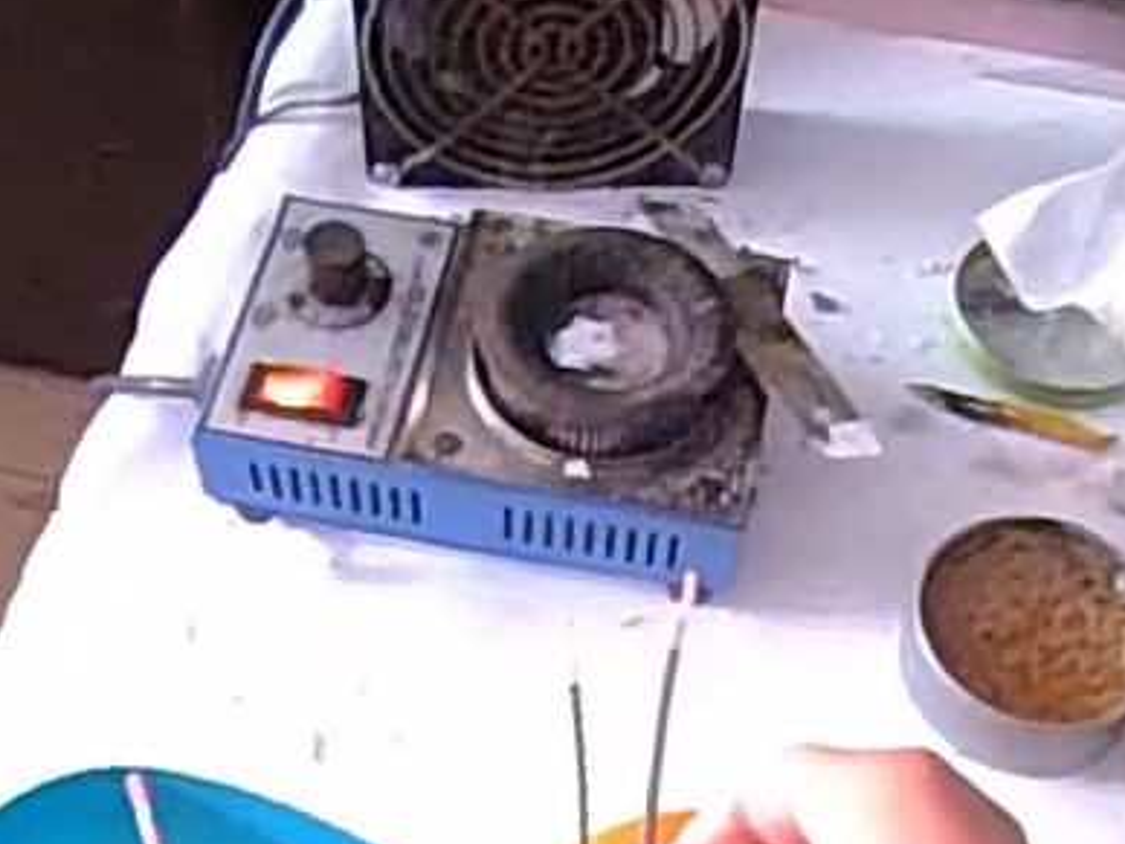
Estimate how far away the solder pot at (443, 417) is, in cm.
50.0
